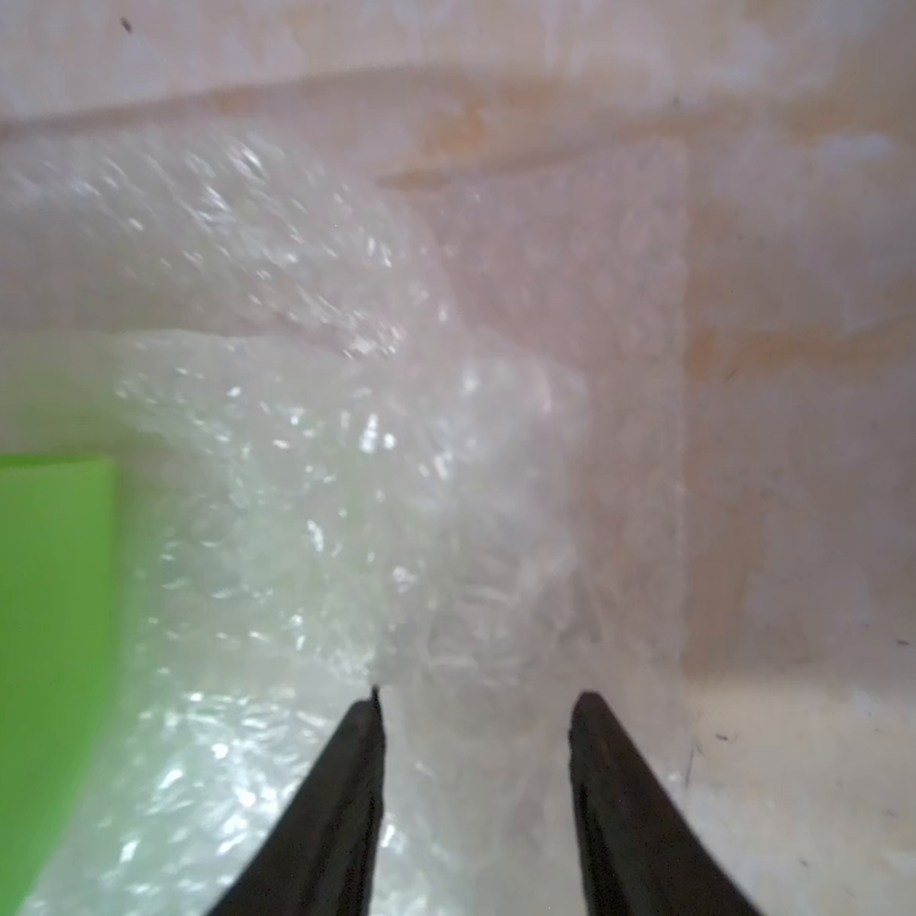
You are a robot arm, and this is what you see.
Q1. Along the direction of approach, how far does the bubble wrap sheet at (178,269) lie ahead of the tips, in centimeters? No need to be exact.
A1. 9

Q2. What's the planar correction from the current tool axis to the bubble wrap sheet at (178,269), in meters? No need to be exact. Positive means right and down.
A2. -0.09, -0.07

